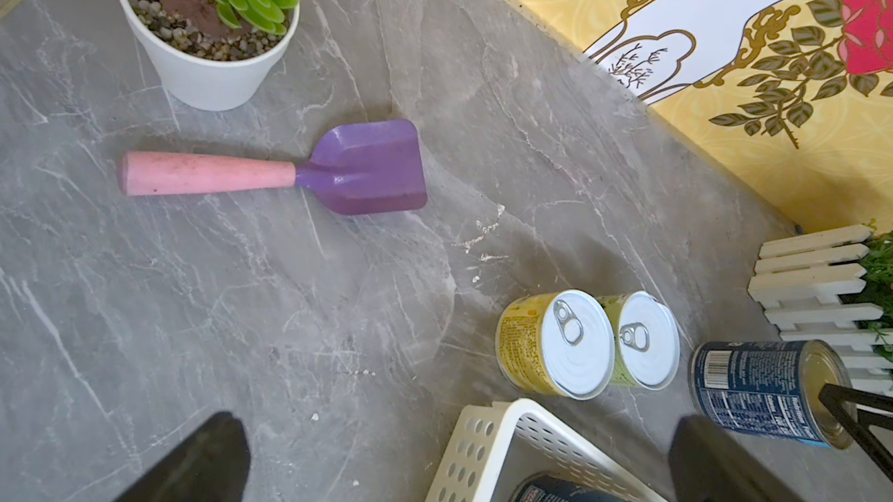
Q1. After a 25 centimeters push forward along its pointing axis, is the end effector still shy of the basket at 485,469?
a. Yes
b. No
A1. b

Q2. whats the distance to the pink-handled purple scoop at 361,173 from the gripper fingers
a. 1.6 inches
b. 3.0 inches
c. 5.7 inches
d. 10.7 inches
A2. d

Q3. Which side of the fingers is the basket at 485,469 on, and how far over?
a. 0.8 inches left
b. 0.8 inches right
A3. b

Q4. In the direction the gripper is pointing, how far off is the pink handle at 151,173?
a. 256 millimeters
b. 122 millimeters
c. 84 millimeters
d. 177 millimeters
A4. d

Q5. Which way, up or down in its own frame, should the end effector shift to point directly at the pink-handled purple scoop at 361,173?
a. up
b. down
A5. b

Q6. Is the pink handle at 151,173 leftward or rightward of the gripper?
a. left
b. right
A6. a

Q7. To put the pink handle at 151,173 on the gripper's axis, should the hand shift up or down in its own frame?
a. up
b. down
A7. b

